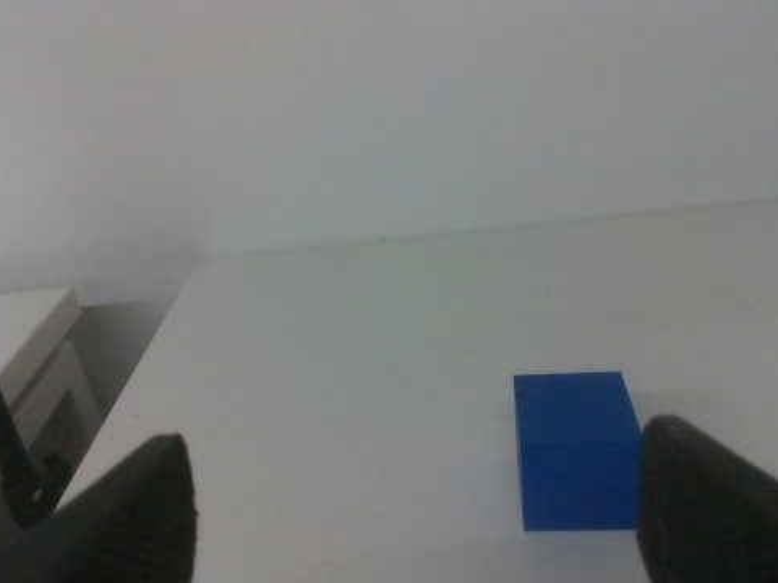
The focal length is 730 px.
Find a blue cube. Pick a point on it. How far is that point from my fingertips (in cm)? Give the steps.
Where the fingertips would meet: at (429, 471), depth: about 11.9 cm
Blue cube: at (577, 449), depth: about 30.5 cm
Forward = object depth - fingertip depth = 30.5 - 11.9 = 18.6 cm
Right of the fingertips: about 6.7 cm
Down from the fingertips: about 3.6 cm
Straight-line distance = sqrt(forward^2 + right^2 + down^2) = sqrt(18.6^2 + 6.7^2 + 3.6^2) = 20.1 cm
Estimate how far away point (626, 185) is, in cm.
62.6
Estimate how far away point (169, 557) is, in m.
0.11
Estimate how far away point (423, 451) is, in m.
0.40
